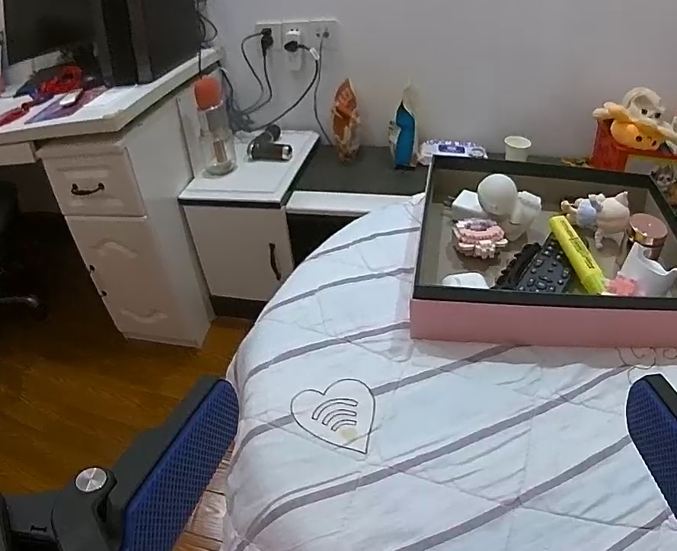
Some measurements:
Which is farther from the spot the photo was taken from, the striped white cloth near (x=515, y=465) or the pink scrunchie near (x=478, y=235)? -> pink scrunchie
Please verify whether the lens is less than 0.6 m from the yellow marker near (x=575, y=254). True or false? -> true
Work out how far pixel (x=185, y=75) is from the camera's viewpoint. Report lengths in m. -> 1.135
